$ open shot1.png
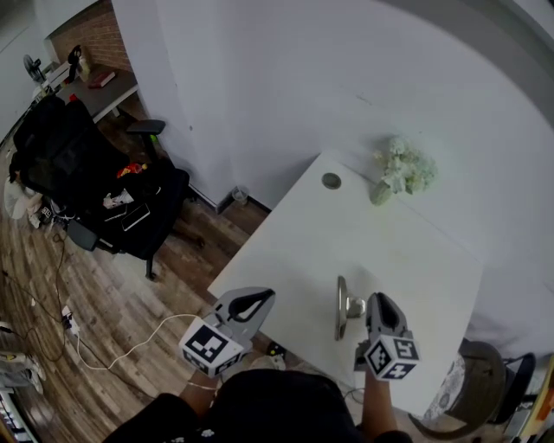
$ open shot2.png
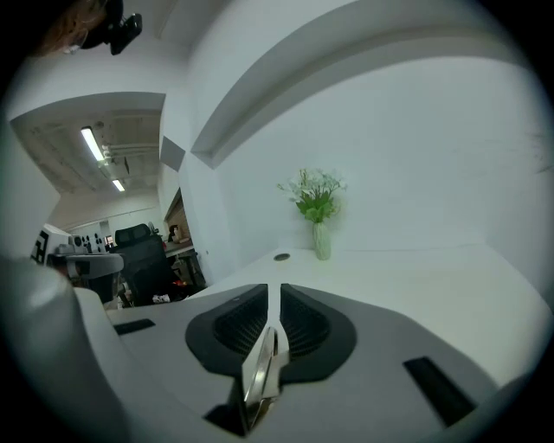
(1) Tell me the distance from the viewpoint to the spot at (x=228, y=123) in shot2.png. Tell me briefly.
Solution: Looks like 63.4 centimetres.
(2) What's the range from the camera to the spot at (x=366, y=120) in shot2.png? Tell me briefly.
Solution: Roughly 29.3 centimetres from the viewpoint.
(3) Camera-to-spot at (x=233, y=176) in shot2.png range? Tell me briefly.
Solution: Around 76.5 centimetres.
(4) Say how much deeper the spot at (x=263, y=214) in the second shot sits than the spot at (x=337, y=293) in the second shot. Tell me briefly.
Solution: About 40.5 centimetres further away.
